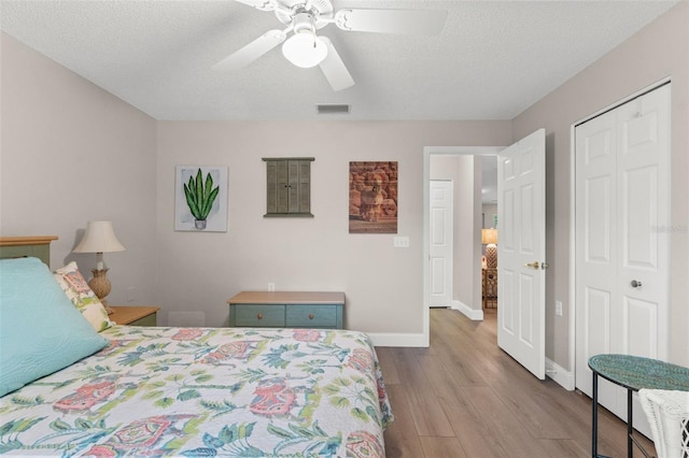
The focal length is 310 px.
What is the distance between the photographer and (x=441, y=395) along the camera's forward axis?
233 cm

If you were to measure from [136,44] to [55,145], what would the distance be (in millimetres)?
944

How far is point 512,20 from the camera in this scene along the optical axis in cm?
175

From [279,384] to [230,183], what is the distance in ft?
8.69

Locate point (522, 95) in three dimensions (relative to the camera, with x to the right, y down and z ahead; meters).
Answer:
(1.58, -1.19, 2.72)

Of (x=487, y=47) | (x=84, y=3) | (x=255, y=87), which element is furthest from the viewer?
(x=255, y=87)

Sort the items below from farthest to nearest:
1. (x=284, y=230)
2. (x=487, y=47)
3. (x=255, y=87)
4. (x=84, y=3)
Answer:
(x=284, y=230) > (x=255, y=87) > (x=487, y=47) > (x=84, y=3)

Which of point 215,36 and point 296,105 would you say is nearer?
point 215,36

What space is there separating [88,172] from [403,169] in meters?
2.86

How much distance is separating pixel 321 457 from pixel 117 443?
1.87 feet

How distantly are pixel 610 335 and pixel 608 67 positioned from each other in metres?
1.82

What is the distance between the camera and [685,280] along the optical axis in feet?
5.24

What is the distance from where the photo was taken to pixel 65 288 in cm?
172

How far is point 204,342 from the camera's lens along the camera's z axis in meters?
1.68

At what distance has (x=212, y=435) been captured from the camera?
2.91 ft

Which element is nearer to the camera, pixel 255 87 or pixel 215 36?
pixel 215 36

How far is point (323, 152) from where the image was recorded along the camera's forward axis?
3371 mm

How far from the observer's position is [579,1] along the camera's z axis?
5.30ft

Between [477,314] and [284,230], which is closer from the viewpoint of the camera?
[284,230]

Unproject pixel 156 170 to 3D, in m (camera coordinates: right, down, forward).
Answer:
(-2.08, -0.65, 3.40)

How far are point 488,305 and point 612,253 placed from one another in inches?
138

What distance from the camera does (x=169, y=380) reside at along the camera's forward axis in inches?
48.7

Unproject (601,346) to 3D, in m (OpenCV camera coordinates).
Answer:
(1.81, 0.83, 2.16)
